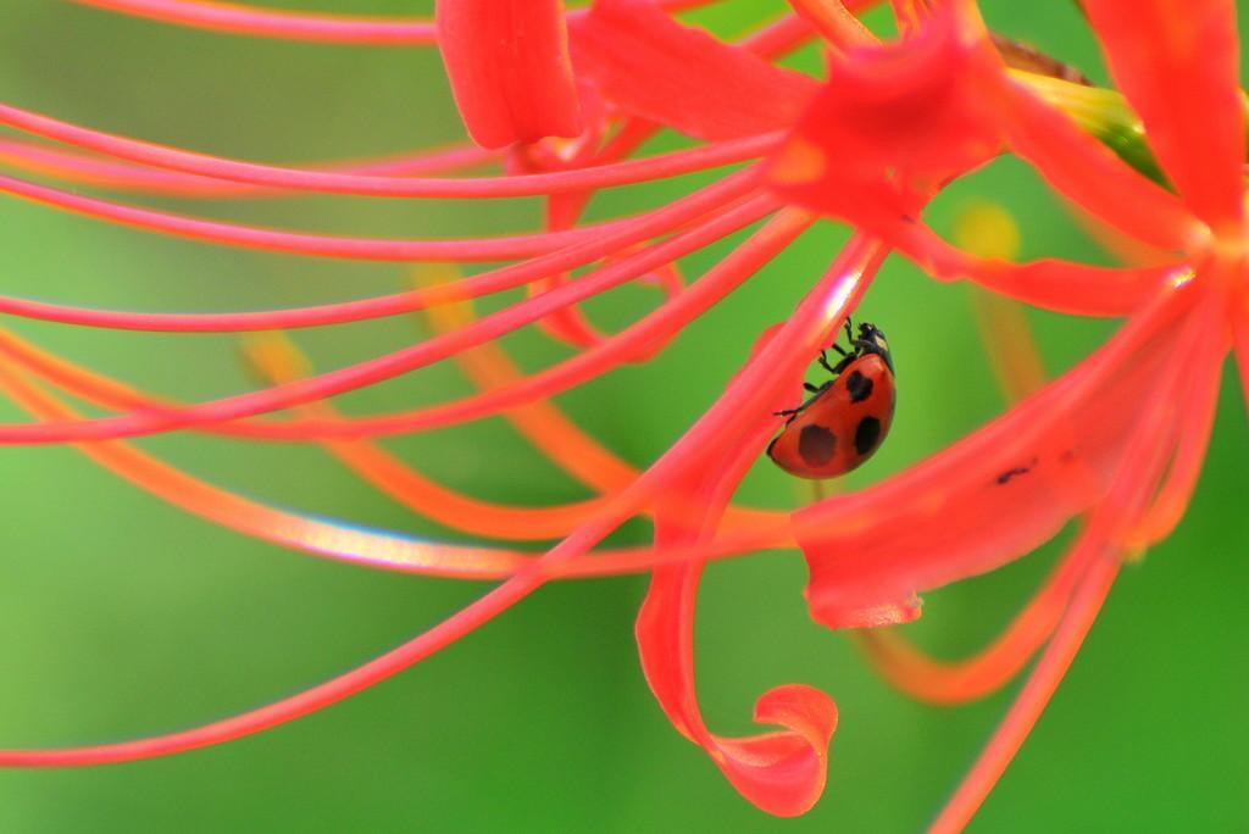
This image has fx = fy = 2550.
(1) what depth is the curved red petal seen at (992, 478) at
Solution: 3.7 inches.
